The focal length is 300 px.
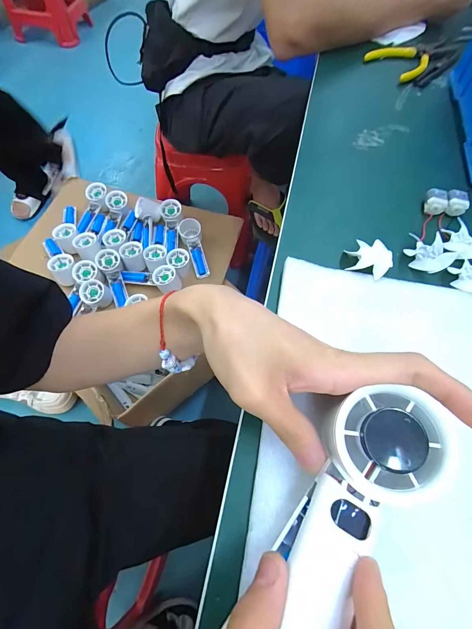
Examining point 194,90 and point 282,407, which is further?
point 194,90

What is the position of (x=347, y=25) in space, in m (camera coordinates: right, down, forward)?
(0.161, -0.420, 0.440)

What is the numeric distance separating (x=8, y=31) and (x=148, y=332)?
2658mm

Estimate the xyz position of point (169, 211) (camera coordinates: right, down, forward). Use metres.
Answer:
(-0.178, -0.277, 0.815)

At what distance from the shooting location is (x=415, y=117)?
0.384 m

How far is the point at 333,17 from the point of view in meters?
0.424

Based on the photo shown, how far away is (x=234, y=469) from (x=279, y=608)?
0.080 m

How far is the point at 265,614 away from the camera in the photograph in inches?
4.72

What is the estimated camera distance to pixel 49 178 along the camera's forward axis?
4.053ft

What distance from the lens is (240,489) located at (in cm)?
19.2

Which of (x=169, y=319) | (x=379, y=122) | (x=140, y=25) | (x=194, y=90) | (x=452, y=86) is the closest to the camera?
(x=169, y=319)

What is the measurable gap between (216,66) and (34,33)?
2002mm

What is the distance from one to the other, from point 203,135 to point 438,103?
16.53 inches

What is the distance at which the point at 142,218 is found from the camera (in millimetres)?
824

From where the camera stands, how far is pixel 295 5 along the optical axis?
405mm

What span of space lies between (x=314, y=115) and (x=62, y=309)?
37.5 cm

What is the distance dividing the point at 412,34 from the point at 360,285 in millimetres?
507

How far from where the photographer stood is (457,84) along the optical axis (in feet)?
1.346

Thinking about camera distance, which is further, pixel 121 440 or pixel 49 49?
pixel 49 49

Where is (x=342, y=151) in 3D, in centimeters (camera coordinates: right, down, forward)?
(12.4, -18.9, 35.0)

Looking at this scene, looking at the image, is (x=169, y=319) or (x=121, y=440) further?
(x=121, y=440)

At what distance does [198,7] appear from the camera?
1.781 ft

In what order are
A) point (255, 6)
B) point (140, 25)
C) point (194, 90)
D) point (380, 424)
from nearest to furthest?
point (380, 424)
point (255, 6)
point (194, 90)
point (140, 25)
